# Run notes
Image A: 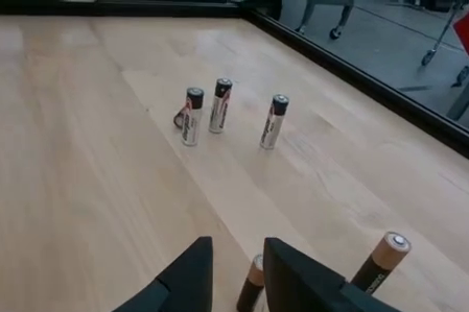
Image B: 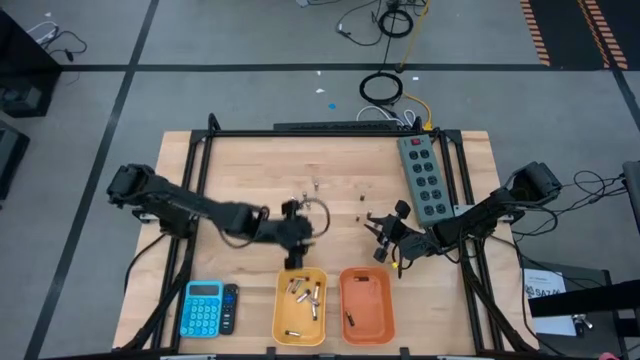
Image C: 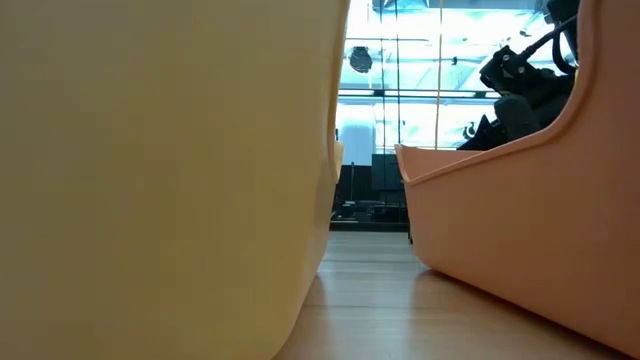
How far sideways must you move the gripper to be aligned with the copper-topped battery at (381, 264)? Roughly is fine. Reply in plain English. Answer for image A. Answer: Probably 8 cm right.
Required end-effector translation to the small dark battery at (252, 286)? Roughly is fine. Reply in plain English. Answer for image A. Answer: 1 cm right, 5 cm down and 4 cm forward from the fingertips.
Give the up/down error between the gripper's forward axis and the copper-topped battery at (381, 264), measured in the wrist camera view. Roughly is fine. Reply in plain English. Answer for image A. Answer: Looks like 4 cm down.
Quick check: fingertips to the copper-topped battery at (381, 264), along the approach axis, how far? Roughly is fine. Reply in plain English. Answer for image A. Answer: 6 cm or so.
